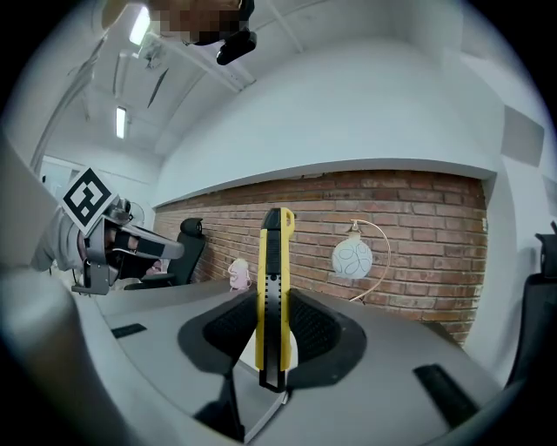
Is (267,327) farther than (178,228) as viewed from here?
No

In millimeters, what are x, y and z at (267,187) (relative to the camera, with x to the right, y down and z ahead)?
(-57, -253, 861)

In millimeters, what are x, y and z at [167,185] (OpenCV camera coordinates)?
(-2007, -729, 1971)

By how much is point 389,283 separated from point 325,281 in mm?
296

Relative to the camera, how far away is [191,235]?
1.090m

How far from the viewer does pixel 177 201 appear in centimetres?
184.6

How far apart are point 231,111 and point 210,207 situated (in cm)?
106.6

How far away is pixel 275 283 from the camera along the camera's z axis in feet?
0.351

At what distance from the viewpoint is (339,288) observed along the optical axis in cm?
54.7

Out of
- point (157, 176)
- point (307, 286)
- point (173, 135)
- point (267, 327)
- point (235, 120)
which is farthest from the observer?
point (157, 176)

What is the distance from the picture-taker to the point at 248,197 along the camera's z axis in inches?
37.24

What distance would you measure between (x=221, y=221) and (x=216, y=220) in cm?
8.4

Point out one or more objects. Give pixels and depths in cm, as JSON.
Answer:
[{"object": "knife", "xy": [274, 261], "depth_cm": 11.4}]

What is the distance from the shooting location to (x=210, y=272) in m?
1.083

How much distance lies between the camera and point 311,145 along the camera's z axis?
0.577 meters

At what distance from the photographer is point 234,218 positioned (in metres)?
1.000

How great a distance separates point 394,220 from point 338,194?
293 mm

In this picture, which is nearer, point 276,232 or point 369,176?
point 276,232
